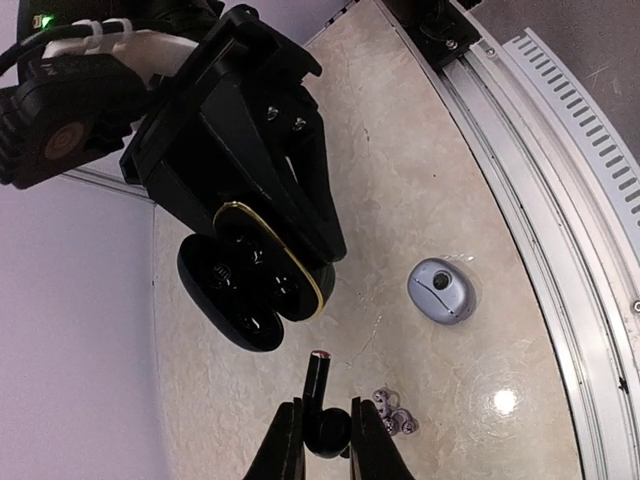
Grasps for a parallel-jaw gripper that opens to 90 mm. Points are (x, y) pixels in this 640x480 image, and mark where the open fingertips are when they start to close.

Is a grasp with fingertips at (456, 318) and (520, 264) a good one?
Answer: No

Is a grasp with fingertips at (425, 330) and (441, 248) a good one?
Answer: Yes

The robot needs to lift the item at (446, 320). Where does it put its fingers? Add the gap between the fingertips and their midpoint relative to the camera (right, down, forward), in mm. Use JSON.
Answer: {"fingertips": [[420, 319], [470, 262]], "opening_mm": 68, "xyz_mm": [108, 45, 294]}

